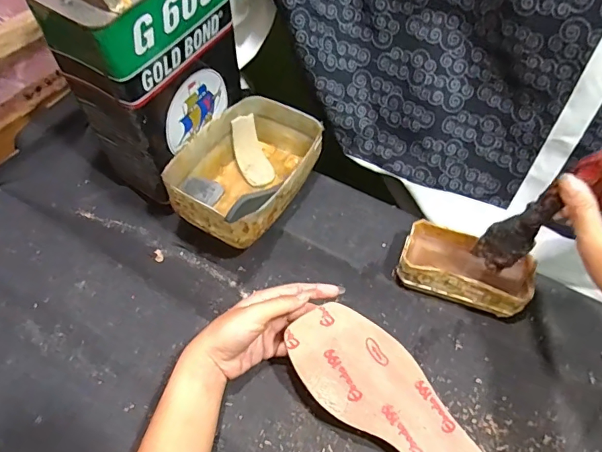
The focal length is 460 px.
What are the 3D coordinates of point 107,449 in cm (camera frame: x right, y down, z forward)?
(-17.3, 19.9, 38.6)

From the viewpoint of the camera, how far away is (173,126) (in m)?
0.488

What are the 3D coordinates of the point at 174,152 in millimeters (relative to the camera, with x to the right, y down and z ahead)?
(-140, -80, 503)

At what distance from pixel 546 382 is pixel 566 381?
0.64 inches

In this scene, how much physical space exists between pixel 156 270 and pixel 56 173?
0.696 ft

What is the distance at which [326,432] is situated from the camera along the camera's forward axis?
0.402 meters

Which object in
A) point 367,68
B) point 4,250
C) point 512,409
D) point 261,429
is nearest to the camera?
point 261,429

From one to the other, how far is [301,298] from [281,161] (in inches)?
9.78

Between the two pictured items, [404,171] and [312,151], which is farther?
[404,171]

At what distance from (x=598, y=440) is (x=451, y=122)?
37.4 cm

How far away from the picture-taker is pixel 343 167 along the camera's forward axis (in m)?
0.889

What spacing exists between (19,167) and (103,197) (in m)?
0.113

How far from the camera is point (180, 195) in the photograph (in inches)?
18.72

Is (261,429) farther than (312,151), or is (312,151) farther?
(312,151)

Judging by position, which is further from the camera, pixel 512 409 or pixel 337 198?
pixel 337 198

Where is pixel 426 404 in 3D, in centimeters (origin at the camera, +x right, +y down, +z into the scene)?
(10.7, 15.3, 38.8)

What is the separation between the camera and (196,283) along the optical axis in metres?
0.524

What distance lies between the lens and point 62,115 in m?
0.646

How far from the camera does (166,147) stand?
492 mm

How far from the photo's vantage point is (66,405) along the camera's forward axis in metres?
0.410

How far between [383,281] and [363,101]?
263 mm

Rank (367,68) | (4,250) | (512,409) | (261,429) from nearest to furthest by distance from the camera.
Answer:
(261,429)
(512,409)
(4,250)
(367,68)

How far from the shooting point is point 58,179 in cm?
59.7
